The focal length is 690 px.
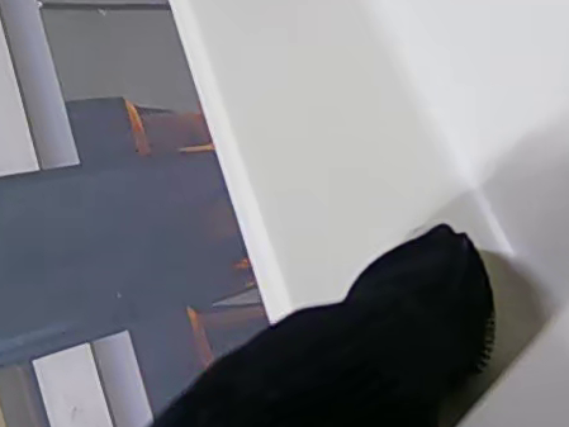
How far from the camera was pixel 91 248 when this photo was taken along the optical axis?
35.8 centimetres

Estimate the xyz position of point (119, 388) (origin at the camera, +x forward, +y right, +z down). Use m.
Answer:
(0.352, -0.076, 0.084)

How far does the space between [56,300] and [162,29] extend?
15.1 centimetres

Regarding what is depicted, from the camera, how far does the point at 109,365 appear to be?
0.352 meters

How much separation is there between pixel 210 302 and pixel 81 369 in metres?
0.068

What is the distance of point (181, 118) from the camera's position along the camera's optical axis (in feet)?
1.268

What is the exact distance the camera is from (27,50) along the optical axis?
0.363 meters

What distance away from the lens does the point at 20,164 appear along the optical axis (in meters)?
0.353

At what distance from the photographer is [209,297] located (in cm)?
37.6

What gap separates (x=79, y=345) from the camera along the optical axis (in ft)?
1.143

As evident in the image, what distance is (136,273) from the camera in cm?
36.4

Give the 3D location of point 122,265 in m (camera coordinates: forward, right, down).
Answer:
(0.362, -0.076, 0.026)

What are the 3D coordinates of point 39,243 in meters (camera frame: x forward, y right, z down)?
(0.350, -0.110, 0.015)

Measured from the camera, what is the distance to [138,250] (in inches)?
14.43
